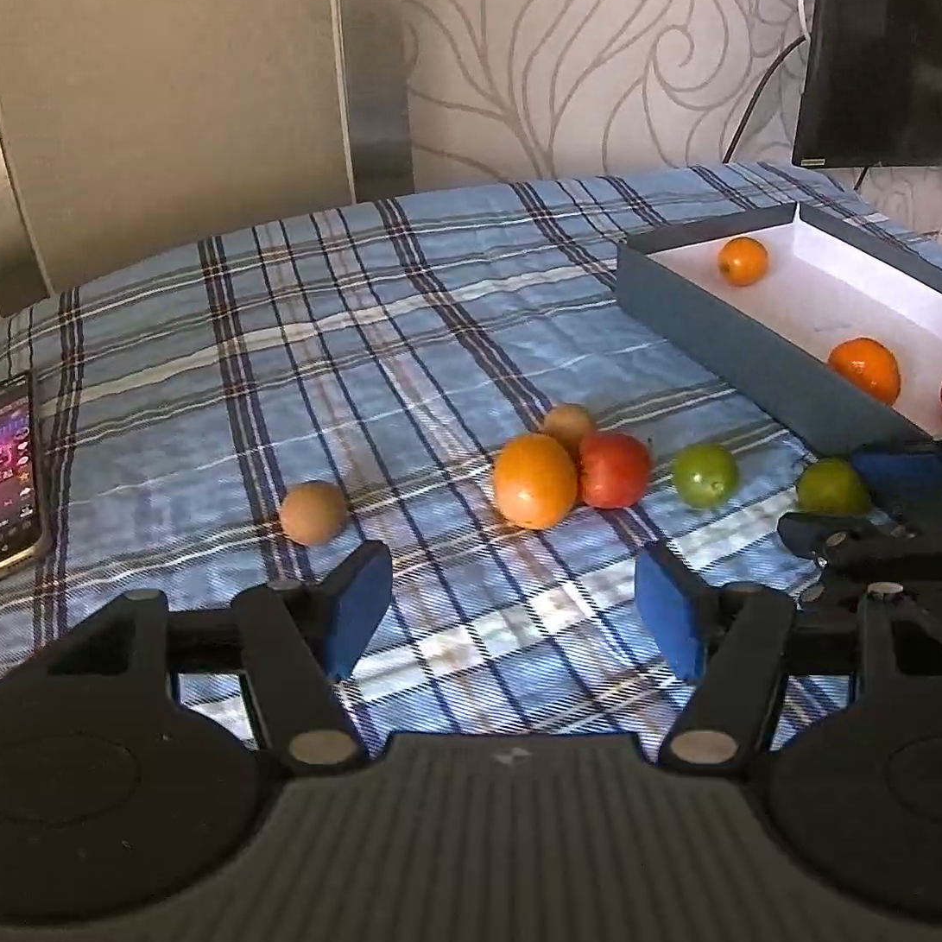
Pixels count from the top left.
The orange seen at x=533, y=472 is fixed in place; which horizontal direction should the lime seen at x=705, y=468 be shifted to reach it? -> Left
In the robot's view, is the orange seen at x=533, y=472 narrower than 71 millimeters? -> Yep
